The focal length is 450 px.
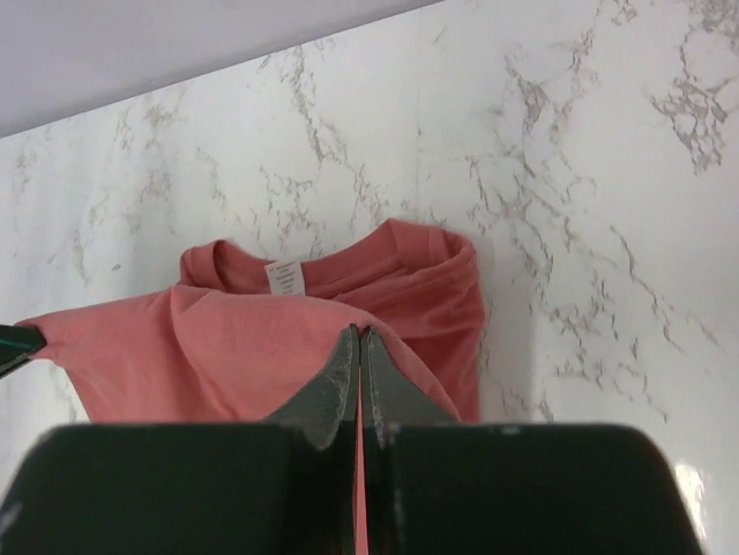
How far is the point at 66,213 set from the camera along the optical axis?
1.530 ft

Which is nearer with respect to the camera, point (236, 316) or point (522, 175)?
point (236, 316)

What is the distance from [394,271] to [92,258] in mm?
323

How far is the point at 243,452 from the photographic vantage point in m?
0.033

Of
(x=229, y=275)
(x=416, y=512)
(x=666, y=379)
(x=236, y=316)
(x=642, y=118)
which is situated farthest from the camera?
(x=229, y=275)

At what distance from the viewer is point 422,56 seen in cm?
30.4

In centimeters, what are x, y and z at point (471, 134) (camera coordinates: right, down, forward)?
(6.5, -8.9, 27.9)

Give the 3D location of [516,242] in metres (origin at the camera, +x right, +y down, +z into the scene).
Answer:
(0.085, -0.021, 0.257)

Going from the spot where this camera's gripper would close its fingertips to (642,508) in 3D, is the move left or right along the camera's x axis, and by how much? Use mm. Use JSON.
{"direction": "right", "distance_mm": 20}

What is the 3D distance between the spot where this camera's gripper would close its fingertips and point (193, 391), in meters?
0.119

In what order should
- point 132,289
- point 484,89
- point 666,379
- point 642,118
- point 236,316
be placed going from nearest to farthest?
1. point 236,316
2. point 666,379
3. point 642,118
4. point 484,89
5. point 132,289

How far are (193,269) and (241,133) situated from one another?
0.388ft

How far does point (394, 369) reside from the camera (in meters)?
0.108

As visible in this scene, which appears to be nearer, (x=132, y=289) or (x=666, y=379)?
(x=666, y=379)

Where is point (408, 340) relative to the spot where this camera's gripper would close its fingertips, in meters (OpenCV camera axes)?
(0.025, 0.014, 0.106)

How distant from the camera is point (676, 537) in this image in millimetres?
29

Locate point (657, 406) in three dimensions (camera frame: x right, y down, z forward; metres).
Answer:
(0.140, 0.062, 0.215)

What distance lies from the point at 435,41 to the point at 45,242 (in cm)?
44.3

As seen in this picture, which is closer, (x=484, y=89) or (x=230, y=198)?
(x=484, y=89)

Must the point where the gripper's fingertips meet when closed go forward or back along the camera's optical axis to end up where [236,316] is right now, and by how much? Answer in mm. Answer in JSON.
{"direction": "forward", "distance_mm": 37}

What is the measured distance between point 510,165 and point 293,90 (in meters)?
0.184

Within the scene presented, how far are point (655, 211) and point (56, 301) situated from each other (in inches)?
20.28

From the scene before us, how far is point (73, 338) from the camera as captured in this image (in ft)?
0.808

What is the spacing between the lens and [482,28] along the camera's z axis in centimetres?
28.7

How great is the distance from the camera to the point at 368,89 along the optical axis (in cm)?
31.9

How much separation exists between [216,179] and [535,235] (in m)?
0.257

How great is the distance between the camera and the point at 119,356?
0.768 feet
